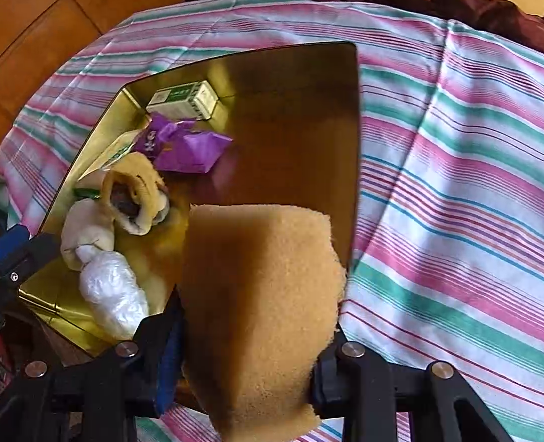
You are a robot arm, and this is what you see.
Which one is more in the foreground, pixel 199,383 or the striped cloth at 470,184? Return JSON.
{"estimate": "pixel 199,383"}
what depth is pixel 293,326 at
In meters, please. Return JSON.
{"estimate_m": 0.078}
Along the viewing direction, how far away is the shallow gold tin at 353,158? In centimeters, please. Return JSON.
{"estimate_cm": 22.5}
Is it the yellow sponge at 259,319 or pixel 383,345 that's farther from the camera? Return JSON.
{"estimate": "pixel 383,345"}
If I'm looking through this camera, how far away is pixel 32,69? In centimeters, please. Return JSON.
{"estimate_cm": 61.4}
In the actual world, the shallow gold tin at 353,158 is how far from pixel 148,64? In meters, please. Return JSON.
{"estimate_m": 0.369}
